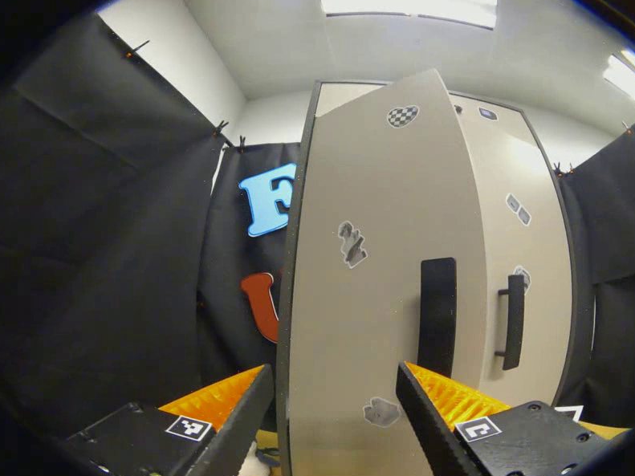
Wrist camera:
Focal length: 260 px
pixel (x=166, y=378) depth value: 66.3 cm
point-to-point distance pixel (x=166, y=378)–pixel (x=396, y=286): 88.3 cm
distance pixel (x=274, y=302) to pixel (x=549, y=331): 94.4 cm
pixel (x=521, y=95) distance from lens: 118.2 cm
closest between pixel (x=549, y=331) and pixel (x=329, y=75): Pixel (x=549, y=331)
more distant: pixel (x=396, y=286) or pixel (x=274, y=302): Pixel (x=274, y=302)
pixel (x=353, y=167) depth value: 35.7 cm
